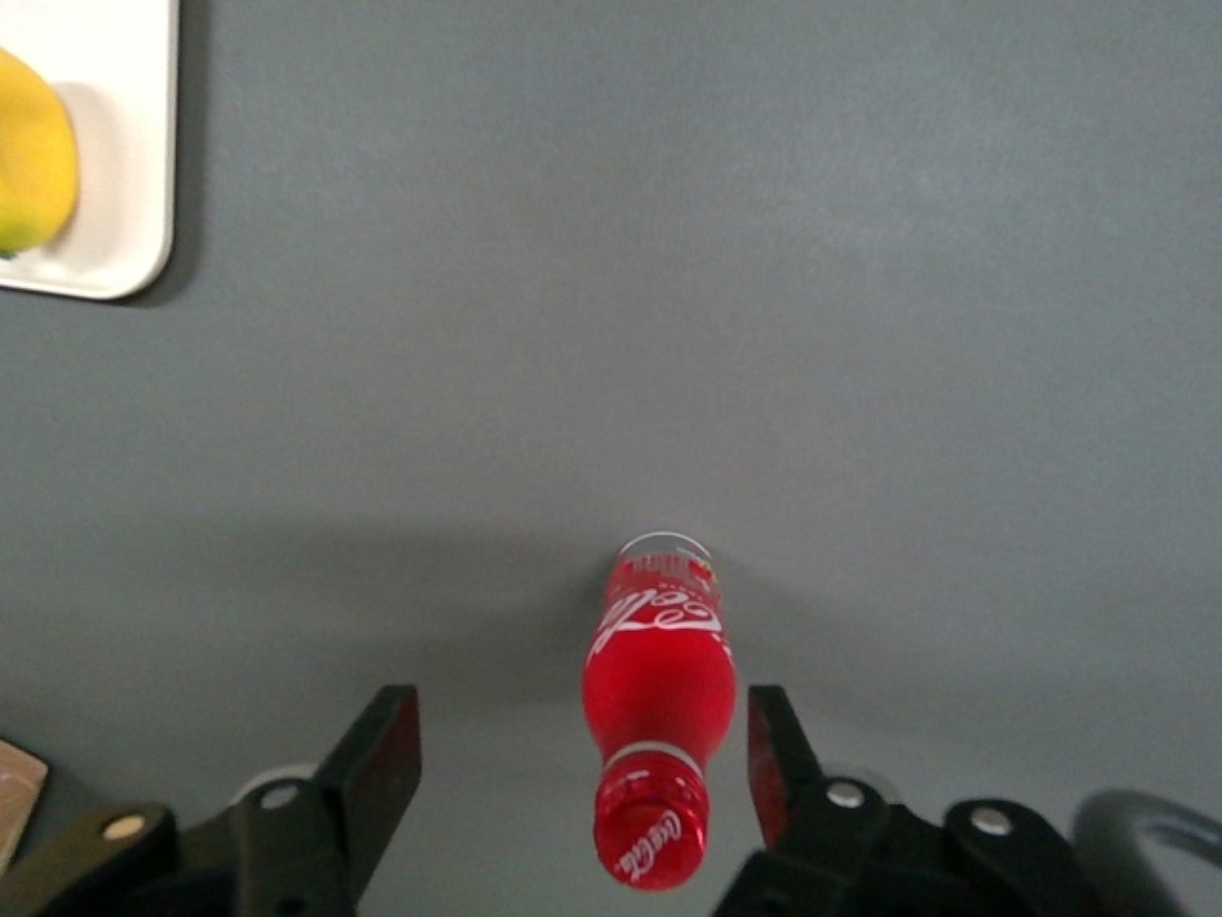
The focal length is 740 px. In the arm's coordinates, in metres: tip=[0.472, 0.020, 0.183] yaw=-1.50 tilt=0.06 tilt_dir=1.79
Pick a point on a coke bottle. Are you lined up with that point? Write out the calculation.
Coke bottle: at (657, 711)
Spot straight below the gripper: (626, 517)
Error right in the picture: about 0.017 m
Error up in the picture: about -0.021 m
Picture right, in the arm's axes = (cos(yaw), sin(yaw)) = (cos(-1.50), sin(-1.50)) = (0.071, -0.997)
Picture up, in the arm's axes = (-sin(yaw), cos(yaw)) = (0.997, 0.071)
Move = error right * picture right + error up * picture up = 0.017 * (0.071, -0.997) + (-0.021) * (0.997, 0.071) = (-0.020, -0.018) m
New position = tip + move = (0.472, 0.020) + (-0.020, -0.018) = (0.452, 0.002) m
Length of the move = sqrt((-0.020)^2 + (-0.018)^2) = 0.027 m
Lined up (within 0.02 m)? 0.027 >= 0.02, so no
